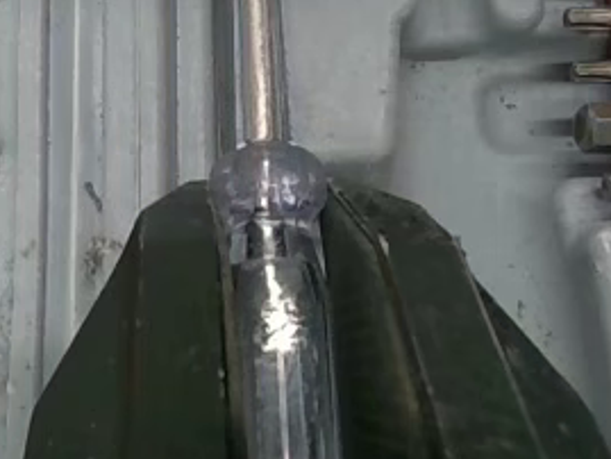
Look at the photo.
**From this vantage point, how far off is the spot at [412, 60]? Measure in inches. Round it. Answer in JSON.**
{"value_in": 5}

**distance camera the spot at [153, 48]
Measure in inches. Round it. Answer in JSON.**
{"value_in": 4}

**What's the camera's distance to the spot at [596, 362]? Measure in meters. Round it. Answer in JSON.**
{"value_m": 0.12}

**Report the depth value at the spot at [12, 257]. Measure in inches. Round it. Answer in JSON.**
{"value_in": 4}

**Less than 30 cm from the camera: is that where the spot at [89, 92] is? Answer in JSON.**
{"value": true}

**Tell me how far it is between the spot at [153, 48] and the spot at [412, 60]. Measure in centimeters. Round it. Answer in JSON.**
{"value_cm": 4}

